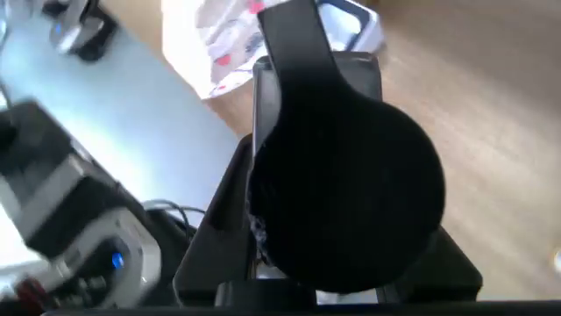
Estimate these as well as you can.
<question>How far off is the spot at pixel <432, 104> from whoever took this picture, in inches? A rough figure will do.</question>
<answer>Approximately 13 inches.</answer>
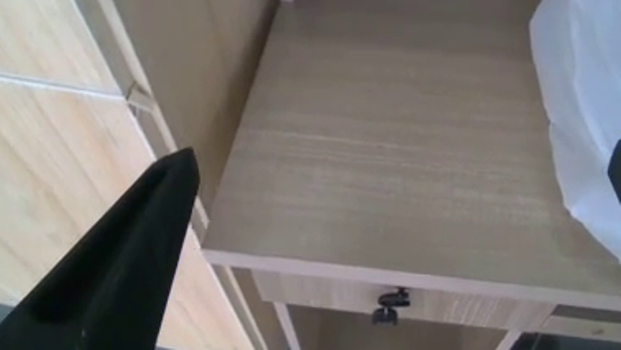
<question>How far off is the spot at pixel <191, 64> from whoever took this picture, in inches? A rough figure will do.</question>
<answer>Approximately 18 inches.</answer>
